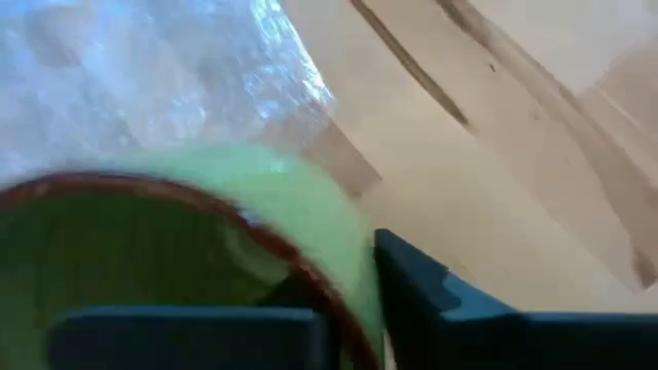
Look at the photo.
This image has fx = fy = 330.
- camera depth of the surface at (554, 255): 5.7 inches
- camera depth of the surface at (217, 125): 7.9 inches
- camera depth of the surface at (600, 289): 5.5 inches
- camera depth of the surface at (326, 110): 7.3 inches
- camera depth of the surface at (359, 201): 6.8 inches
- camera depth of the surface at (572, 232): 5.7 inches
